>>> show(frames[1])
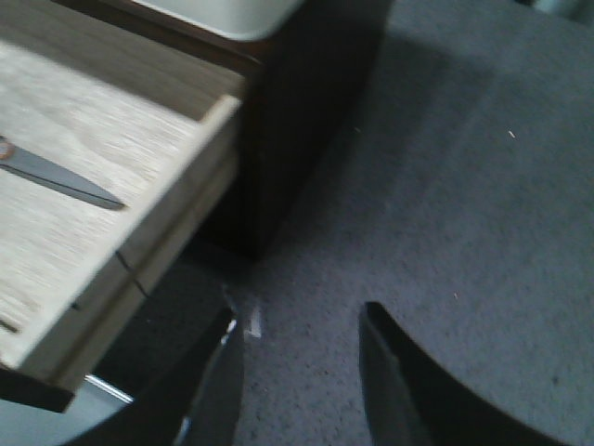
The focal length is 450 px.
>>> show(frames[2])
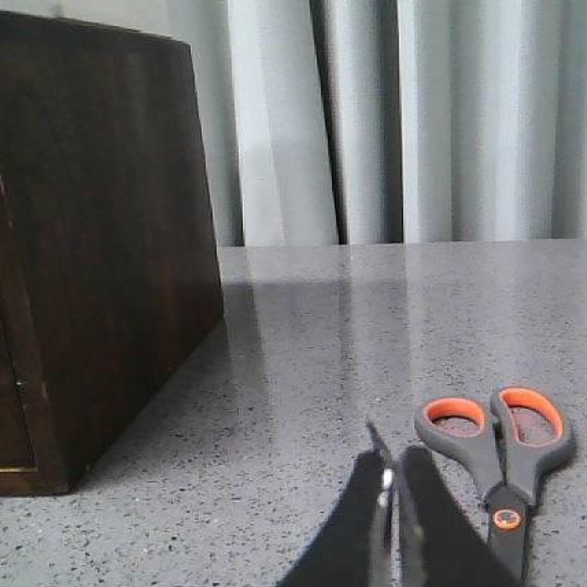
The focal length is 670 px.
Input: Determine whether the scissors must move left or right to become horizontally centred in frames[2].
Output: left
